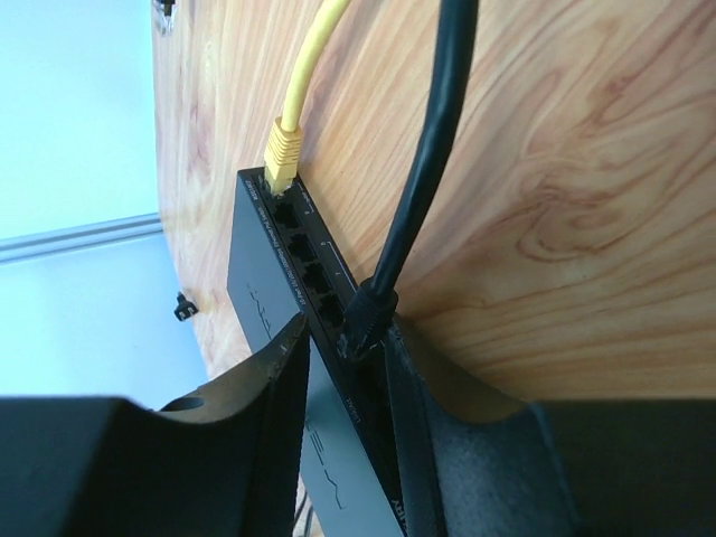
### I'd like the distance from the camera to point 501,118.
~9.1 centimeters

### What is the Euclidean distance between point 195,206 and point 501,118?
~38.7 centimeters

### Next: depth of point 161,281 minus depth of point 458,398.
~68.3 centimeters

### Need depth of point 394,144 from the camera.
~12.6 centimeters

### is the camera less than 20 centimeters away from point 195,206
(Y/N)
N

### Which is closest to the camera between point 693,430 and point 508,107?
point 693,430

